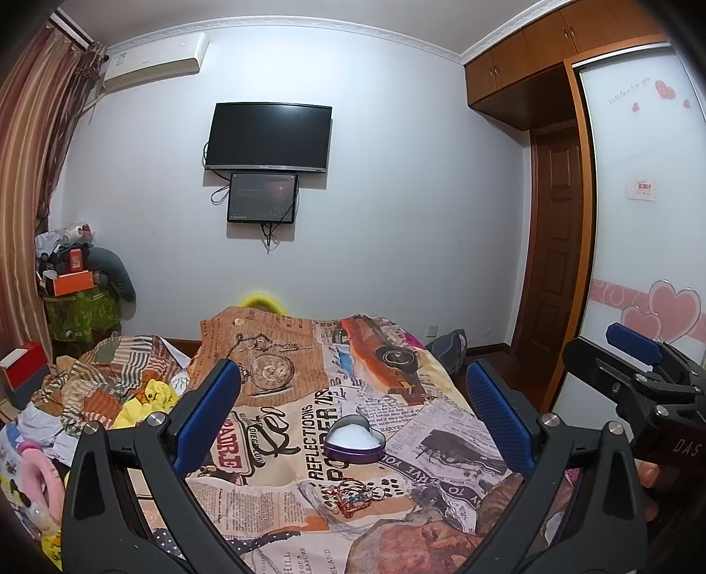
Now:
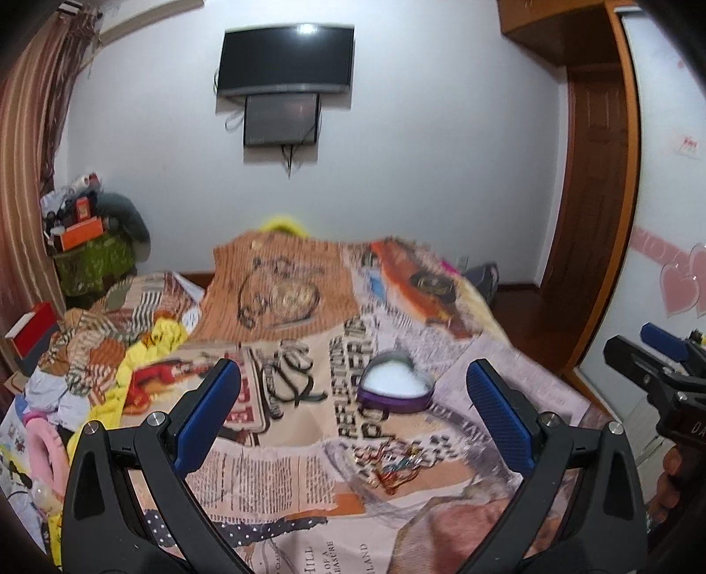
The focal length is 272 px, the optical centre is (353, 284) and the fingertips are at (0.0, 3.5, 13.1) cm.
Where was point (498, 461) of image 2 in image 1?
[436, 495]
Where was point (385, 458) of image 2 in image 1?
[345, 493]
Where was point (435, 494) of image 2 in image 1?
[382, 517]
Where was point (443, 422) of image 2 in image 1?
[393, 469]
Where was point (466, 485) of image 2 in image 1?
[408, 512]
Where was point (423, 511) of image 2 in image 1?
[372, 529]
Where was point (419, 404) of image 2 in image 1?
[374, 455]
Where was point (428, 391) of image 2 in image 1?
[381, 446]
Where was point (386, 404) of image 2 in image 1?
[347, 454]
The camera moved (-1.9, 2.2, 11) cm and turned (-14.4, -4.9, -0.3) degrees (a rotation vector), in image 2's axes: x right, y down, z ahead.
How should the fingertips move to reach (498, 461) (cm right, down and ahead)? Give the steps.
Same point in image 1: (436, 495)
Lens distortion: too large to triangulate
Depth ≈ 21.7 cm
Right of the camera ≈ 15.8 cm
Down from the camera ≈ 19.2 cm
Offset = (right, down, depth) − fingertips = (15.8, 19.2, 21.7) − (0.0, 3.5, 13.1) = (15.8, 15.7, 8.6) cm
Is that point where the fingertips would close? no
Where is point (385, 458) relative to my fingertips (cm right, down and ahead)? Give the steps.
Same point in image 1: (345, 493)
Lens distortion: too large to triangulate
Depth ≈ 24.9 cm
Right of the camera ≈ 3.5 cm
Down from the camera ≈ 18.8 cm
Offset = (right, down, depth) − fingertips = (3.5, 18.8, 24.9) − (0.0, 3.5, 13.1) = (3.5, 15.3, 11.8) cm
Is that point where the fingertips would close? no
